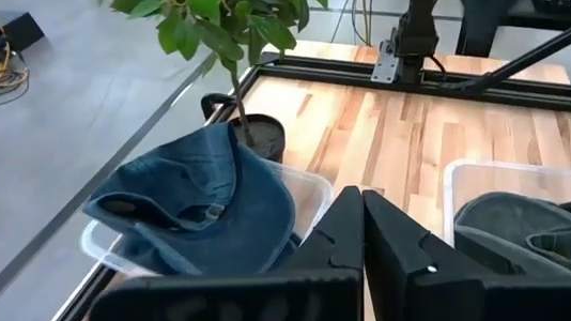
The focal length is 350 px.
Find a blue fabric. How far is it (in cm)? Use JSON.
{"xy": [196, 202], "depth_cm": 45.1}
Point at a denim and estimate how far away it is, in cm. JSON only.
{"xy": [536, 238], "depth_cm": 42.2}
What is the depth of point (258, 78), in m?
0.851
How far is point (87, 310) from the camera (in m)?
0.474
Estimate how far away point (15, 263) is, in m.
1.471
